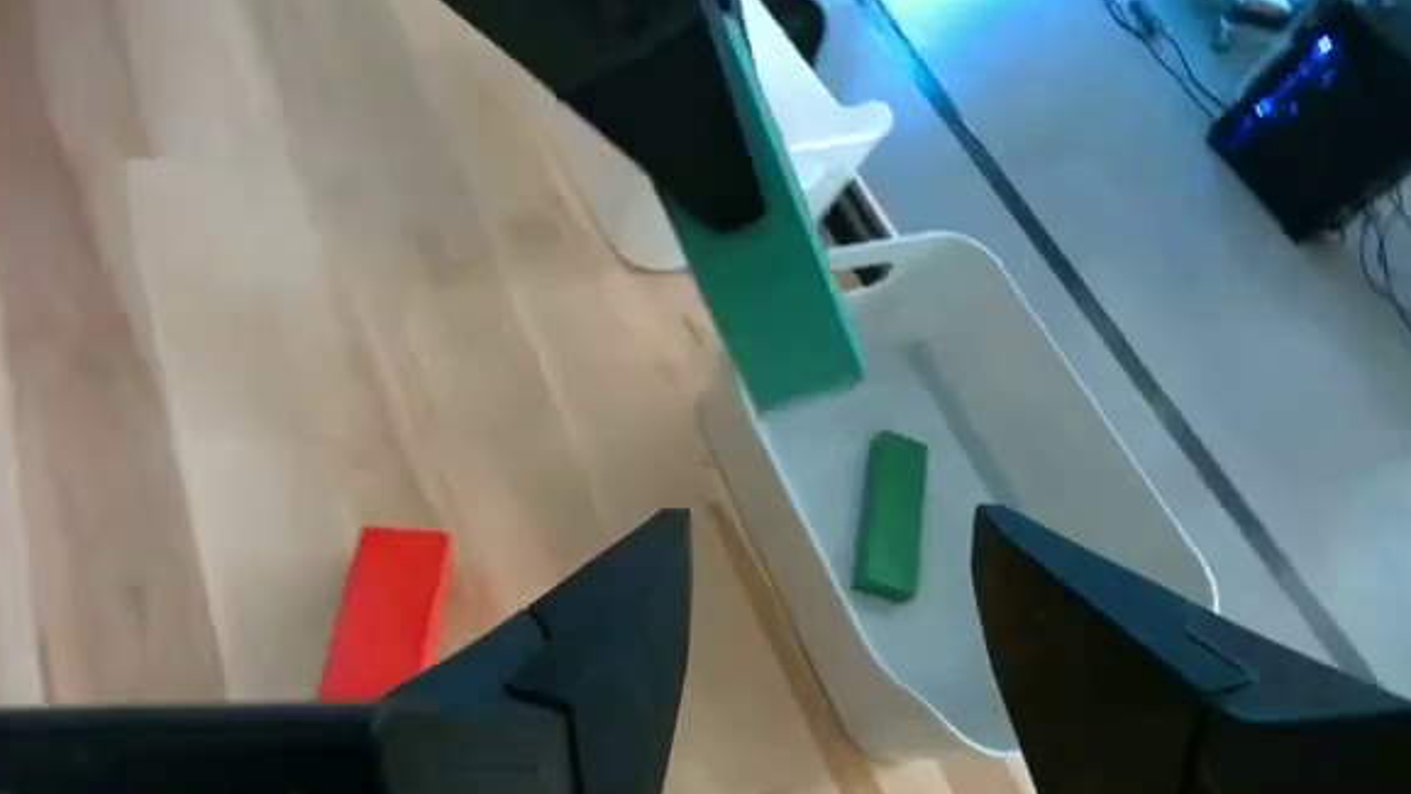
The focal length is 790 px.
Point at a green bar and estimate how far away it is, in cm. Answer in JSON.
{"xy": [889, 516], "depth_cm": 34.9}
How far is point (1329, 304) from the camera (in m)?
2.34
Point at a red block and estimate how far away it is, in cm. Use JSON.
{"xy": [391, 609], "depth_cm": 25.3}
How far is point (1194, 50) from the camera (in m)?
2.86
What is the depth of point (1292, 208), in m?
2.46
